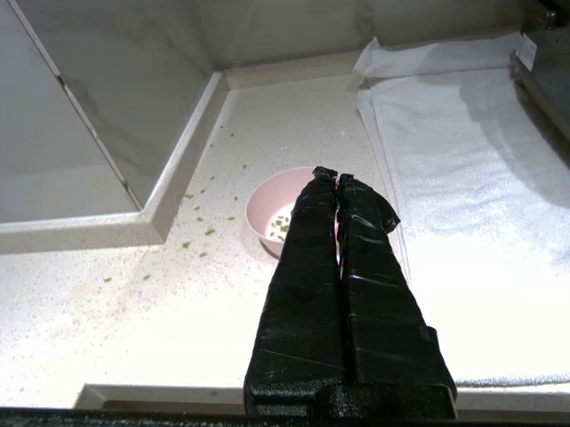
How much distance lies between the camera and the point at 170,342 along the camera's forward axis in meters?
0.384

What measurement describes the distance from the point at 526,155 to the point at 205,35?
586mm

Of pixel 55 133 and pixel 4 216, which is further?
pixel 4 216

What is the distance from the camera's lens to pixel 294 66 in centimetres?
75.0

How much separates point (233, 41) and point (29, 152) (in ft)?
1.463

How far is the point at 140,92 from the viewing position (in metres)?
0.501

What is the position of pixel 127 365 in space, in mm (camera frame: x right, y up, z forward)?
(-152, -148, 375)

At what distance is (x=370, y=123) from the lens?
0.591 metres

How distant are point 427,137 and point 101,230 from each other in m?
0.446

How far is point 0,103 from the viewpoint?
389 millimetres

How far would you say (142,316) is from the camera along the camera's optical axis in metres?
0.415

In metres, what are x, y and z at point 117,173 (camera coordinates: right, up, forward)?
(-0.190, 0.045, 0.443)

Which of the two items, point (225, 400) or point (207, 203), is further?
point (207, 203)

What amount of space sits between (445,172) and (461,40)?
33.7cm

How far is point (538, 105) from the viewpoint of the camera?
52.4 centimetres

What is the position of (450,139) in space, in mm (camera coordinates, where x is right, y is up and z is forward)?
(225, 101, 520)

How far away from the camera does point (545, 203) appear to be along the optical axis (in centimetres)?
40.6

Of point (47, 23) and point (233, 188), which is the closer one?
point (47, 23)

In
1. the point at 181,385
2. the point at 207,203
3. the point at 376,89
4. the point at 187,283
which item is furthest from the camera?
the point at 376,89

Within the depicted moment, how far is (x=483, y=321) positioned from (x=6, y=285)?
0.547m

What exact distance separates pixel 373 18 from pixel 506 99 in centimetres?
27.8

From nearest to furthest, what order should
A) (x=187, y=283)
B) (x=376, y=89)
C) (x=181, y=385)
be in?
(x=181, y=385)
(x=187, y=283)
(x=376, y=89)

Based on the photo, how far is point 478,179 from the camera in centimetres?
45.5
